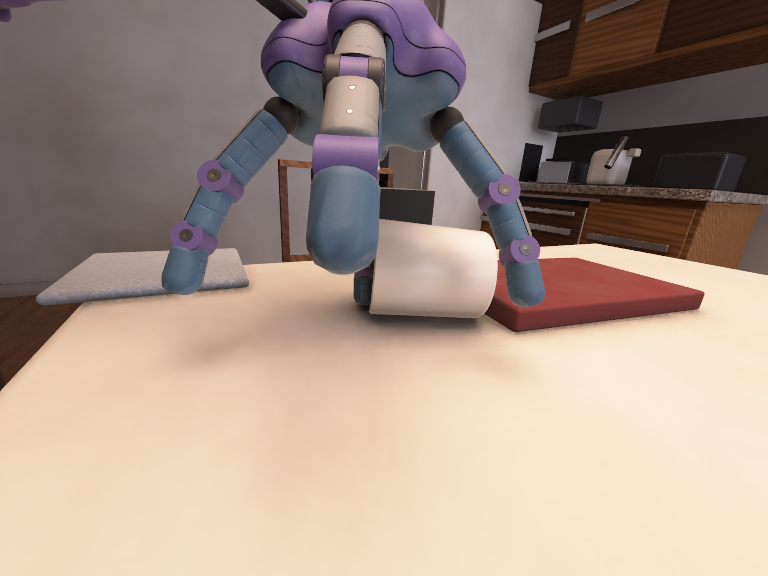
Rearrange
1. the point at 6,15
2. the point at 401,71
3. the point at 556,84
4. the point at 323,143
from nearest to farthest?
the point at 323,143, the point at 401,71, the point at 6,15, the point at 556,84

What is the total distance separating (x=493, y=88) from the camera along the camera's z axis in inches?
93.88

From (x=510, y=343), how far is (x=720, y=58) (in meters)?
2.604

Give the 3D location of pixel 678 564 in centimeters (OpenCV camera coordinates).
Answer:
(10.7, 10.0, 11.6)

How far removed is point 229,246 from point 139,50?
138.2 centimetres

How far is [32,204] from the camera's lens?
2.081 metres

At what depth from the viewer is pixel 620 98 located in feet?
9.539

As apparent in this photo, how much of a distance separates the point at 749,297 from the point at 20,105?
3285 mm

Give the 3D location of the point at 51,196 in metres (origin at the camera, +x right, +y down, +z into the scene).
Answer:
(-2.198, -0.605, 2.110)

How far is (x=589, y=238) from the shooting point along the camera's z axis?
1.941 m

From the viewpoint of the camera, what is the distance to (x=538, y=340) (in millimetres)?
283

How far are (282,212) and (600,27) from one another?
2429 mm

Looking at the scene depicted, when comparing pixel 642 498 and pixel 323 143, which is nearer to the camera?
pixel 323 143

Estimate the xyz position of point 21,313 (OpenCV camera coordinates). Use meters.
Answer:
(-2.196, 0.155, 1.935)

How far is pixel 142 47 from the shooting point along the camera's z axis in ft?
6.875

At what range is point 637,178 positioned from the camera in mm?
2350

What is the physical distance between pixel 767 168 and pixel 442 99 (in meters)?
2.722

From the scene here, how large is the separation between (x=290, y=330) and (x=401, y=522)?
7.16 inches

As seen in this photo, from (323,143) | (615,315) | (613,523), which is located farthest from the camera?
(615,315)

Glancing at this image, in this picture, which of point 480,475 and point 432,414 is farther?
point 432,414

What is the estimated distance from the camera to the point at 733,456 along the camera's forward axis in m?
0.167

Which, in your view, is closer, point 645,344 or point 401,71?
point 401,71

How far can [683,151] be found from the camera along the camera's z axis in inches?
83.06
